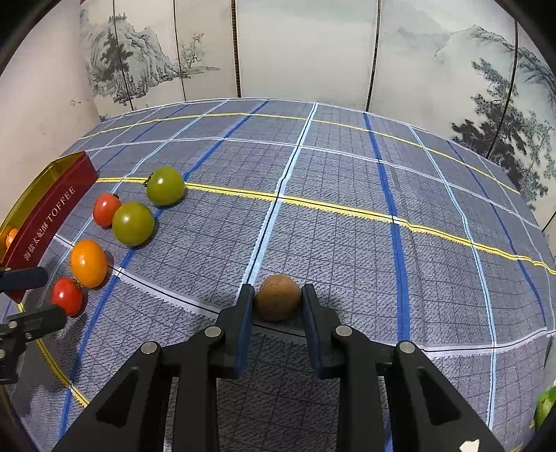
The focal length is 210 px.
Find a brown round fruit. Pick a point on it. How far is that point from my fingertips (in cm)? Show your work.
Where the fingertips would meet: pixel (278, 295), depth ≈ 12.9 cm
Brown round fruit: pixel (277, 300), depth ≈ 10.6 cm
Ahead = object depth - fingertip depth = 10.6 - 12.9 = -2.3 cm
Right of the fingertips ≈ -0.1 cm
Down from the fingertips ≈ -0.4 cm
Straight-line distance = √(ahead² + right² + down²) = √((-2.3)² + (-0.1)² + (-0.4)²) = 2.3 cm
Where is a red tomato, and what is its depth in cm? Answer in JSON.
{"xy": [107, 203], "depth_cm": 15.5}
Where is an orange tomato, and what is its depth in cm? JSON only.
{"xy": [95, 266], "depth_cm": 11.6}
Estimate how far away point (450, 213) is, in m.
0.177
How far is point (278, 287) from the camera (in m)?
0.108
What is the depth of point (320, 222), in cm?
16.8
